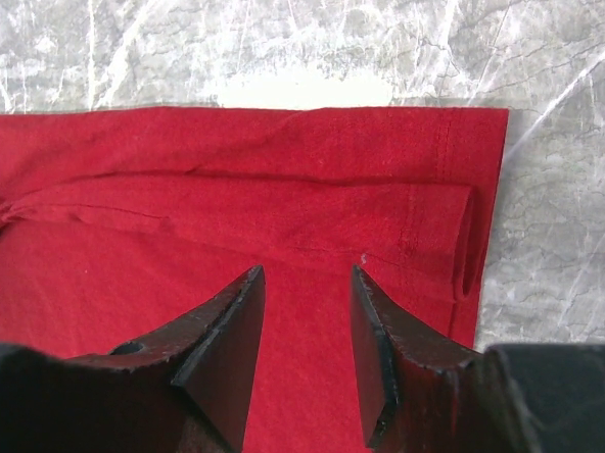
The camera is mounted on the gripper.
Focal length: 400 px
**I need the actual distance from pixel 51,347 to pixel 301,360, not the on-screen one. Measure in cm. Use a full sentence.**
From pixel 51,347 to pixel 301,360 it is 27.8 cm.

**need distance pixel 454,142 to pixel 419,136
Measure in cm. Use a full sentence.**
Taking depth into account, pixel 454,142 and pixel 419,136 are 1.5 cm apart.

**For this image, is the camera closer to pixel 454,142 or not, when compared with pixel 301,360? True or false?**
true

